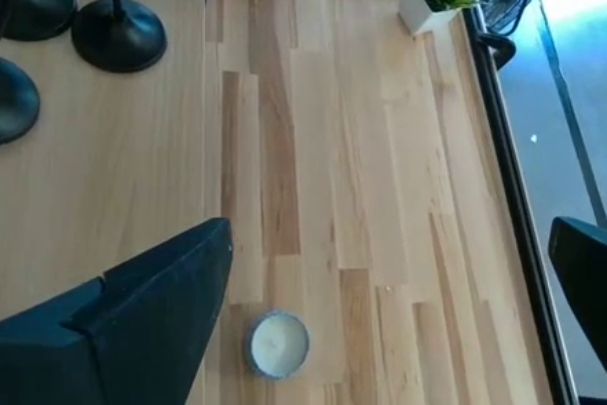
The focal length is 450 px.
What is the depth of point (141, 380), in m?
0.07
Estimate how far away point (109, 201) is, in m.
0.31
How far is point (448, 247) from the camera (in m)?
0.59
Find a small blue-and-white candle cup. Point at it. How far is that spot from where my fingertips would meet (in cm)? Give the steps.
Where the fingertips would meet: at (401, 232), depth ≈ 10.9 cm
Small blue-and-white candle cup: at (277, 345), depth ≈ 43.7 cm
Forward = object depth - fingertip depth = 43.7 - 10.9 = 32.8 cm
Right of the fingertips ≈ -9.0 cm
Down from the fingertips ≈ 16.7 cm
Straight-line distance = √(forward² + right² + down²) = √(32.8² + (-9.0)² + 16.7²) = 37.9 cm
